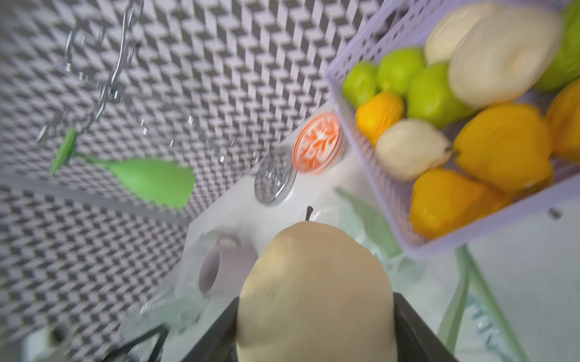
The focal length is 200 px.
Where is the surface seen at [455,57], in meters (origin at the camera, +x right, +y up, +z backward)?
(0.155, 0.120, -0.201)

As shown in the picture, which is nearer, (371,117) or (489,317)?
(489,317)

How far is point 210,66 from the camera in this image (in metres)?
0.413

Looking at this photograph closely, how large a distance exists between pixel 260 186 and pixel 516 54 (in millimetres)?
430

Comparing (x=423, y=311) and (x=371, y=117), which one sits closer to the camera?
(x=423, y=311)

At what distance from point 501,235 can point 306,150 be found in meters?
0.284

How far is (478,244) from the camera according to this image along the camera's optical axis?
0.205 metres

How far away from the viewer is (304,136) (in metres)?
0.395

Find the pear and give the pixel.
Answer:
[314,282]

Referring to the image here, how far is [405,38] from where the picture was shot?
13.73 inches

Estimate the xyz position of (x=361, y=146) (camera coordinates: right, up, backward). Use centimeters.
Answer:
(7.9, 4.7, -25.6)

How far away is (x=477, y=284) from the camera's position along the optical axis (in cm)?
19.7

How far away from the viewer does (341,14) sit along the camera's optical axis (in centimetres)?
36.1

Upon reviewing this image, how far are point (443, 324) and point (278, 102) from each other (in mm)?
470

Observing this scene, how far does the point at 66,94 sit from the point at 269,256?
61.3 centimetres

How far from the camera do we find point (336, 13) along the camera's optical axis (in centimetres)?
36.1

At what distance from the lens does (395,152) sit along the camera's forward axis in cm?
23.3

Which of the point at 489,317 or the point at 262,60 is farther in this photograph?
the point at 262,60
